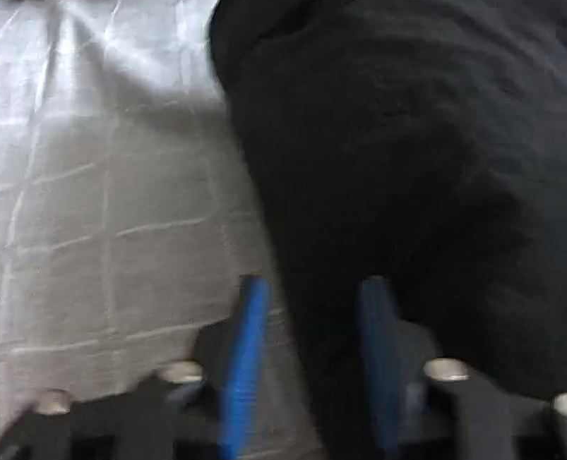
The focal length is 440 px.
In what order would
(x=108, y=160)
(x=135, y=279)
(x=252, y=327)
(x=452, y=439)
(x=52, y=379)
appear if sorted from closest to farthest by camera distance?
(x=452, y=439) < (x=252, y=327) < (x=52, y=379) < (x=135, y=279) < (x=108, y=160)

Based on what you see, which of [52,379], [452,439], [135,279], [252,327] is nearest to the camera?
[452,439]

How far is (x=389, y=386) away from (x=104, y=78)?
0.310 meters

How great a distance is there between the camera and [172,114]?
11.17 inches

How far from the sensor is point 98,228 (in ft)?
0.718

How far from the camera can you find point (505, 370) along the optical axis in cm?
9.6

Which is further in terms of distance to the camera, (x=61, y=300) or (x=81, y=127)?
(x=81, y=127)

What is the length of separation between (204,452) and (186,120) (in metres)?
0.244

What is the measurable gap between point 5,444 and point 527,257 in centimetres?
13.2

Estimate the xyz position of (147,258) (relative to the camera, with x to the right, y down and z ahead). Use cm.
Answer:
(-6.8, 1.5, 21.1)

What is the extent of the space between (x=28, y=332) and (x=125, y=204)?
90mm

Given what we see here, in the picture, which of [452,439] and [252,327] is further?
[252,327]

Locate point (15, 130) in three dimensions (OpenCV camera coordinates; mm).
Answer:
(-207, -71, 281)

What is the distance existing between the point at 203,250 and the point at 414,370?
0.498ft

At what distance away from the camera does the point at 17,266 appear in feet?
0.664

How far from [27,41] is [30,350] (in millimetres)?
332

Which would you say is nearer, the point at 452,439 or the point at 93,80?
the point at 452,439

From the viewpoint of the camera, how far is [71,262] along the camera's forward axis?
0.205 m

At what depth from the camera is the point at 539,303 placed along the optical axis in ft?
0.333

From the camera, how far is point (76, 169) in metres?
0.245

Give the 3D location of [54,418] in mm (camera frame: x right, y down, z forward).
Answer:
(-44, 37, 69)

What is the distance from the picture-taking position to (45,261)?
20.4 cm

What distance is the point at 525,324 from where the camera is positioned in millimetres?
99
